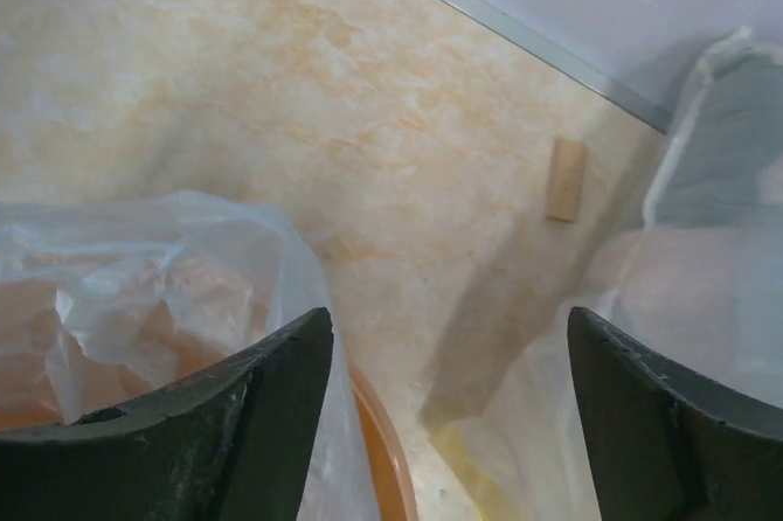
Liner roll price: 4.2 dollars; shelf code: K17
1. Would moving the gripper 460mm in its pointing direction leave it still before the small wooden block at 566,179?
no
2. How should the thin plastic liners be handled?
Gently, to avoid tearing them.
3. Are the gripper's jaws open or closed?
The gripper's jaws are open.
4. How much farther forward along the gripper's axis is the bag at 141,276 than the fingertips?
20mm
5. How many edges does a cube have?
A cube has 12 edges.
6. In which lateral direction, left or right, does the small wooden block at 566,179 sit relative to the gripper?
right
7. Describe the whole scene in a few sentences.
Two black gripper fingers reach in from the bottom of the view, above a beige, marbled surface. Thin translucent plastic liners hang on the left and right, with an orange rim showing beside the left one. A small wooden block lies on the surface between them, and a pale panel with a grey edge is at the upper right.
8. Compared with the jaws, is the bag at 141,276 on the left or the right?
left
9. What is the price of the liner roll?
The liner roll costs 4.2 dollars.
